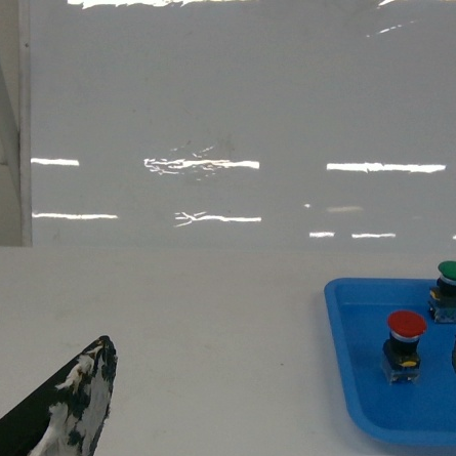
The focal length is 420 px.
1. Euclidean distance, fingertips → the red button at pixel column 405, row 323? In cm, please. Digits only.
34.6
